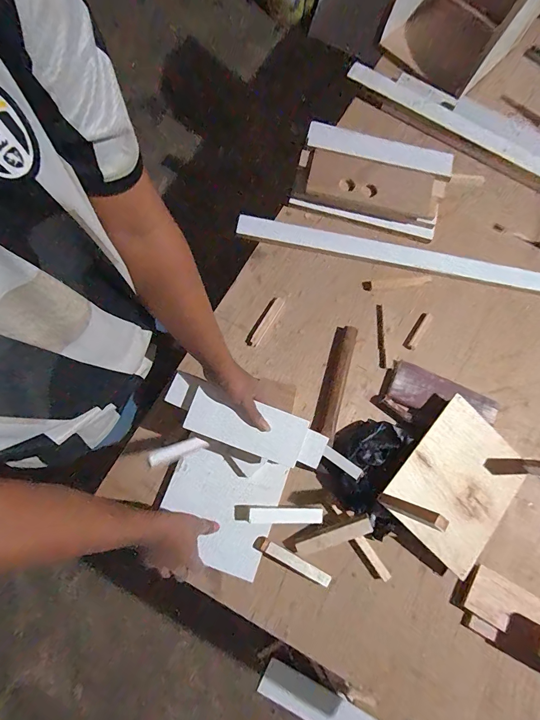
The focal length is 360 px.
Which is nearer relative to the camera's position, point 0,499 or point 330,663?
point 0,499

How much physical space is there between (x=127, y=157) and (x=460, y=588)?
32.87 inches

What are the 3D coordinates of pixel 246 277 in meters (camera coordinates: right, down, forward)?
(-0.053, -0.186, 0.801)

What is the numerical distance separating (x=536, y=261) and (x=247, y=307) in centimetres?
67.5

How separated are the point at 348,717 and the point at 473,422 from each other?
114.2 cm

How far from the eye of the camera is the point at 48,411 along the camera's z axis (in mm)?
359

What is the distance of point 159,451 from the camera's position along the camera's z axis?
0.598 m

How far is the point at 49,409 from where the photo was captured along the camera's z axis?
0.361m

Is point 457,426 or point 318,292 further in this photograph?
point 318,292

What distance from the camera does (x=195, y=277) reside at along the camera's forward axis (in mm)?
477

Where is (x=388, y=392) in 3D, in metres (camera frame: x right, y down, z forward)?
(0.245, 0.067, 0.743)

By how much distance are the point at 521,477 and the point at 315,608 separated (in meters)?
0.466

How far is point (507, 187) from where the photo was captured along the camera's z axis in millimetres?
865

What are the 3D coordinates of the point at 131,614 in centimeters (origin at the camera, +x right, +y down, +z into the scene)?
(-46.6, 85.7, 120.3)

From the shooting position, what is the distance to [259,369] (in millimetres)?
747

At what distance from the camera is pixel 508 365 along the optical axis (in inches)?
29.79

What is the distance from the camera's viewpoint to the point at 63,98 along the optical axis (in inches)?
10.11

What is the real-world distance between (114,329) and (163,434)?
33.9 cm

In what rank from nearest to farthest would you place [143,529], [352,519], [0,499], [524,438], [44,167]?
[44,167] < [0,499] < [143,529] < [352,519] < [524,438]

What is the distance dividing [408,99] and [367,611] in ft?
3.710

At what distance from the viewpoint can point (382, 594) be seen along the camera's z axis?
664 mm

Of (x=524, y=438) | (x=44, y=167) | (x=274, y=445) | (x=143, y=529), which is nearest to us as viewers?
(x=44, y=167)
